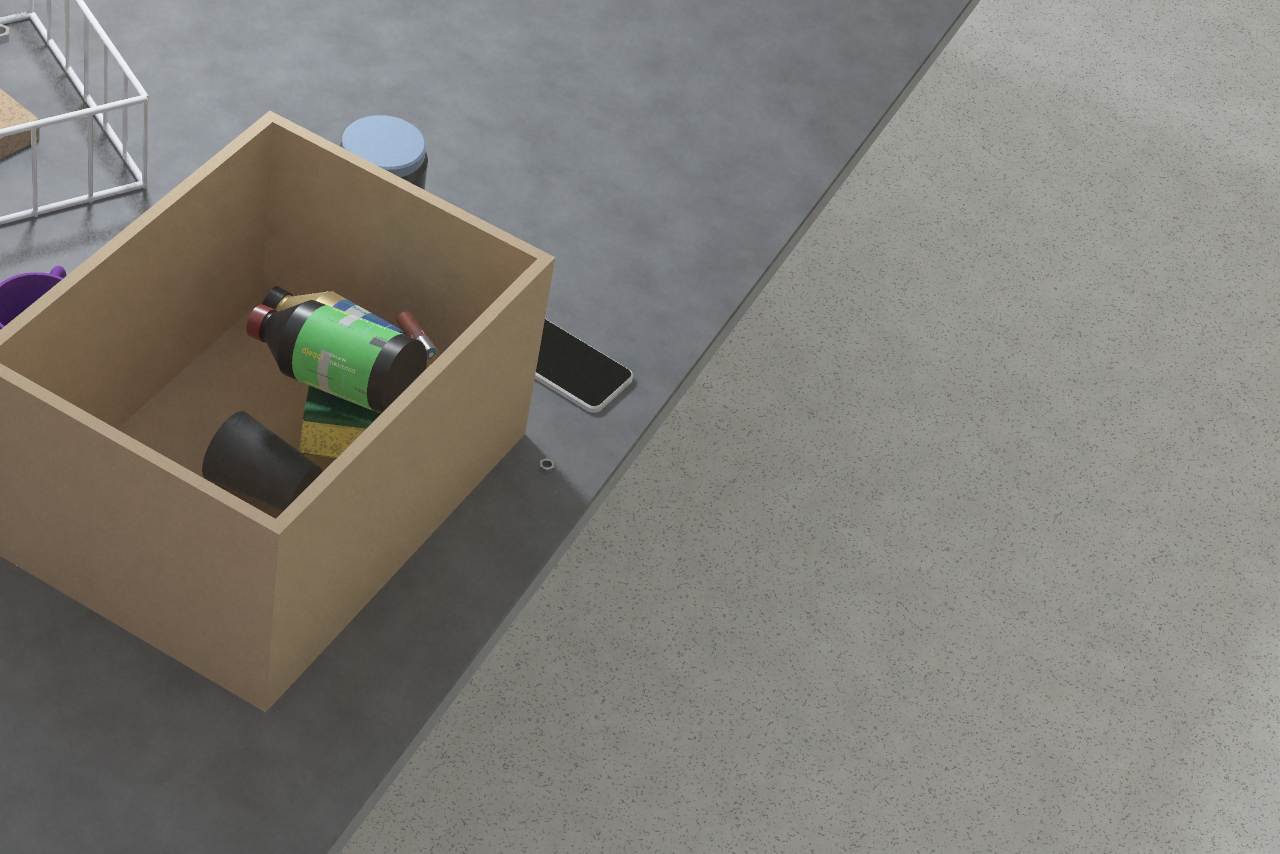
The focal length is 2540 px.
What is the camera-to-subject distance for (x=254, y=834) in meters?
1.99

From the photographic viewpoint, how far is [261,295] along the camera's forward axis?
2396mm

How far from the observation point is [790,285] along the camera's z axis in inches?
137.49

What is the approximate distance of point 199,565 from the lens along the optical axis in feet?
6.55

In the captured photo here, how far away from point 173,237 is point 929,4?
1074 millimetres

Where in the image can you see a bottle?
(339, 352)

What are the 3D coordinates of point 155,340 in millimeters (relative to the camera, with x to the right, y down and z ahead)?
(-428, -76, 2244)

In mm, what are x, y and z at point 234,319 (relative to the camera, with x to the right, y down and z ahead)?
(-378, -100, 2368)

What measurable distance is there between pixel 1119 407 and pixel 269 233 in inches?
57.98

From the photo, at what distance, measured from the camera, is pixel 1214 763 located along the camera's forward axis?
3.02m

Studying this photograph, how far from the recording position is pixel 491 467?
7.527ft

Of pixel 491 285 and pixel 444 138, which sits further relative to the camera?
pixel 444 138

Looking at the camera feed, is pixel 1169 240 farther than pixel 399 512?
Yes

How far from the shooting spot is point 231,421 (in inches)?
86.37

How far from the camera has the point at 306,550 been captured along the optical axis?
198.3 cm

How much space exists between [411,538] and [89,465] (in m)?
0.31

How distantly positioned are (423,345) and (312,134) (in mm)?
236

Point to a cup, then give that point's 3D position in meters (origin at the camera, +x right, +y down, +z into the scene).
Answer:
(257, 462), at (-0.328, 0.030, 2.180)

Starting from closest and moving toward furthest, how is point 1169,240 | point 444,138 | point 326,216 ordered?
point 326,216
point 444,138
point 1169,240
